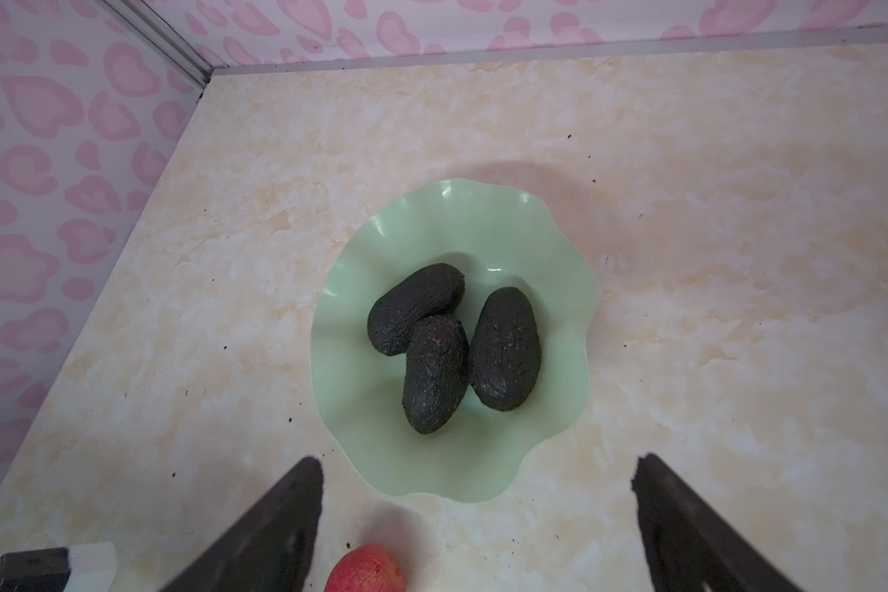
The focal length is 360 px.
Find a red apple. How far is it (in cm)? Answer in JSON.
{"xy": [365, 570], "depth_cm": 24.9}
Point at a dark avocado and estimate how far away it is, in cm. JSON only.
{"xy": [436, 353], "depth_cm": 27.4}
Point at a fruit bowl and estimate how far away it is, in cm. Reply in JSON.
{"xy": [479, 227], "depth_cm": 31.5}
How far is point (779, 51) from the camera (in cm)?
32.9
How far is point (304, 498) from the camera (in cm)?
8.5
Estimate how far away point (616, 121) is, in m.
0.354
